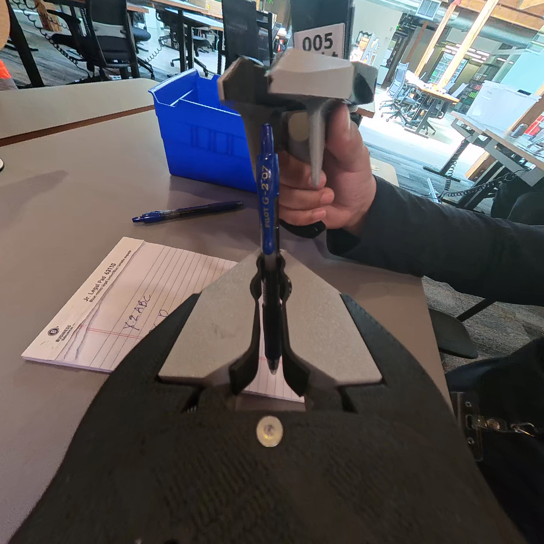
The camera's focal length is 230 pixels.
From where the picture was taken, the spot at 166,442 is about 5 cm away.
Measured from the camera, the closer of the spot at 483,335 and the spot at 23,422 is the spot at 23,422.
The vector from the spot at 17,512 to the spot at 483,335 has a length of 188 cm.
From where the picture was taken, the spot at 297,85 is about 9 cm away.
